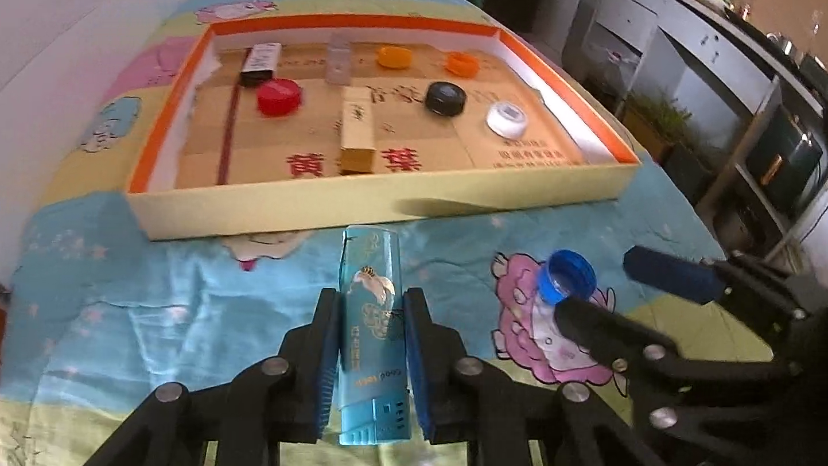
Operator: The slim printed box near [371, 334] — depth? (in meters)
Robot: 0.111
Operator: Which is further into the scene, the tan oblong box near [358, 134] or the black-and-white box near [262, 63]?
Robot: black-and-white box
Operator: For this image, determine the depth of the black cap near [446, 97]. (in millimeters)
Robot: 233
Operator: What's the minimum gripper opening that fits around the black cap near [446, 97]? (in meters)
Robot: 0.029
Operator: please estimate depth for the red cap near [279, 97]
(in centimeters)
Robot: 21.2
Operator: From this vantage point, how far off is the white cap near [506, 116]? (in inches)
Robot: 9.0
